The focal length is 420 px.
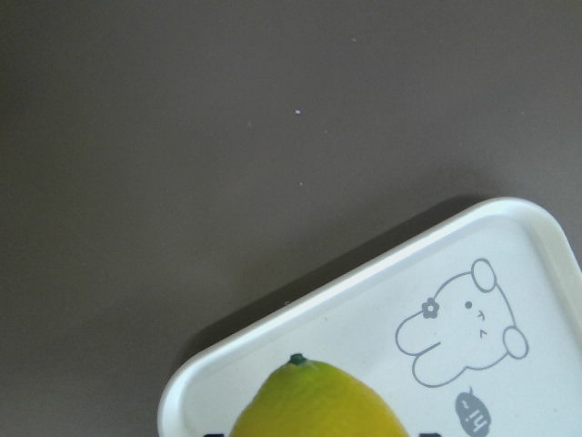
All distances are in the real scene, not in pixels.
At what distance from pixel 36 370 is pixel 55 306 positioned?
0.105 feet

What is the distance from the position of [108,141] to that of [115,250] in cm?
5.2

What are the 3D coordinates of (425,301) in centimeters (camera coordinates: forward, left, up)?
(22.0, -7.0, -4.2)

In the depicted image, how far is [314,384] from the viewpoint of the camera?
0.465ft

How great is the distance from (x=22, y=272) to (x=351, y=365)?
0.167 meters

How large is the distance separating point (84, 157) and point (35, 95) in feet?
0.118

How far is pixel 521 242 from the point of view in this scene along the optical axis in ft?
0.734

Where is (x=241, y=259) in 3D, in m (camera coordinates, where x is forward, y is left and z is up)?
(0.211, 0.025, -0.019)

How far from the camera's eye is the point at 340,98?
0.212 metres

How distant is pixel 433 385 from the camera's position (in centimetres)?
22.3

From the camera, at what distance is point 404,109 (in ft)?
0.706

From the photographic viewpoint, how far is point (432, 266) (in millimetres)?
220

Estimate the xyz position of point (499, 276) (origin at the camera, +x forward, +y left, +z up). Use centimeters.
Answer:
(22.4, -11.0, -2.9)

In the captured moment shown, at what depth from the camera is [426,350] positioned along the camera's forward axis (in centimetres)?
22.1

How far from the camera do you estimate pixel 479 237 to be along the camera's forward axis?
0.221 m

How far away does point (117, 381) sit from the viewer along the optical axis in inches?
8.16

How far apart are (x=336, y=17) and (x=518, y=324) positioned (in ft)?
0.609

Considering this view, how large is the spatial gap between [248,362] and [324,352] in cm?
3.9
